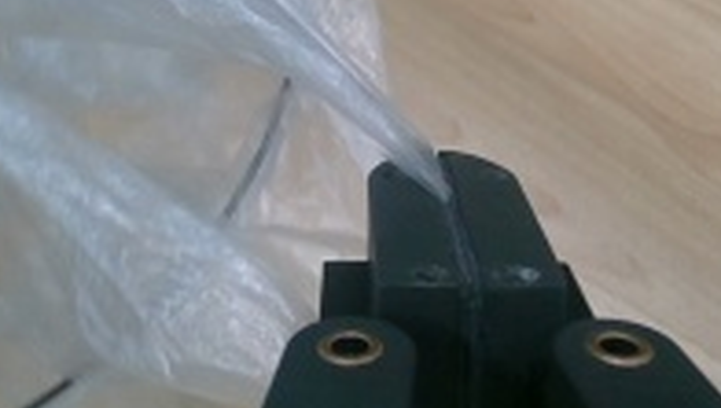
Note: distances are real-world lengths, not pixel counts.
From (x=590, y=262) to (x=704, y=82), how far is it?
90 mm

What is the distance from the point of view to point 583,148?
0.30m

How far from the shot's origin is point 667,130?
0.30 m

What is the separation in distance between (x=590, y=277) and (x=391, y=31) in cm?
13.7

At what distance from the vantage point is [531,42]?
1.077 feet

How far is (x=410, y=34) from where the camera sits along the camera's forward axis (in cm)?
34.0

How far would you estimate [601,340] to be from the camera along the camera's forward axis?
0.07m

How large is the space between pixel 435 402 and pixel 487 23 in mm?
275

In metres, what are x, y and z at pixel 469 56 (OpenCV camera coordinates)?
(0.045, -0.061, 0.329)

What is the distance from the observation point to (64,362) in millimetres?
281

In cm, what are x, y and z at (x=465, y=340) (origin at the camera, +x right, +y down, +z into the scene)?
(1.1, 1.4, 8.3)

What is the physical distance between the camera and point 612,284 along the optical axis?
0.896ft

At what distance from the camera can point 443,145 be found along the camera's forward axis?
311mm

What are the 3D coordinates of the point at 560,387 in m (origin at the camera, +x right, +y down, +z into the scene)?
(0.018, 0.016, 0.071)

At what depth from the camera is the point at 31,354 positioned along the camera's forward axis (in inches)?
11.29
